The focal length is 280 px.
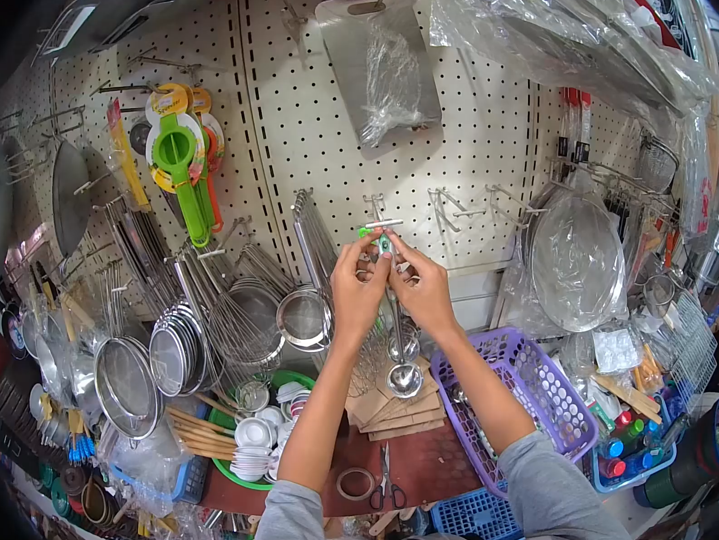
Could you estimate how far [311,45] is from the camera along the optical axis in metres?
0.33

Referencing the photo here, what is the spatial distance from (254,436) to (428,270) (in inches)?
20.61

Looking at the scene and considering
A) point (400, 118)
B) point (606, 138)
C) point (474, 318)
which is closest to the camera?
point (400, 118)

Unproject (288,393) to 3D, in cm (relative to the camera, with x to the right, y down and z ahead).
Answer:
(-18.1, 30.6, 63.3)

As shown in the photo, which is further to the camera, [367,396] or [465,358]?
[367,396]

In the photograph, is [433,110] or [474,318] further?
[474,318]

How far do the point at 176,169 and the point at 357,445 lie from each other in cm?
73.5

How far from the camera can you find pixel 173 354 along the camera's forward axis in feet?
1.37

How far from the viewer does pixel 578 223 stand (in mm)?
470

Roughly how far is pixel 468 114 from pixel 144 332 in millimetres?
921

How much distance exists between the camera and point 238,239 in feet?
1.67

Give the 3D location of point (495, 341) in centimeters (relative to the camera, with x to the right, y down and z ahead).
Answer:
(40.9, 21.7, 75.6)

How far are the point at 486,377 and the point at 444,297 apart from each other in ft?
0.41

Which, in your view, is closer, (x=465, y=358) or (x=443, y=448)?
(x=465, y=358)

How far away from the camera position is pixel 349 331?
335 mm

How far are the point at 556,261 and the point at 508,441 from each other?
398 mm

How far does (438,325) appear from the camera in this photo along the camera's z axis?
13.59 inches

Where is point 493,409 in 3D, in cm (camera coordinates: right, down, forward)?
(18.2, 19.3, 31.7)

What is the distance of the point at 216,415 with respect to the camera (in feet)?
1.96

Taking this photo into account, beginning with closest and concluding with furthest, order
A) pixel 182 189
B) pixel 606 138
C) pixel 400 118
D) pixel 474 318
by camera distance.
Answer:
pixel 182 189, pixel 400 118, pixel 606 138, pixel 474 318

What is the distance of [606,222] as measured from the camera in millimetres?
438

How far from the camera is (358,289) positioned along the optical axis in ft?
1.13

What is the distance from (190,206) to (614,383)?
1.11m
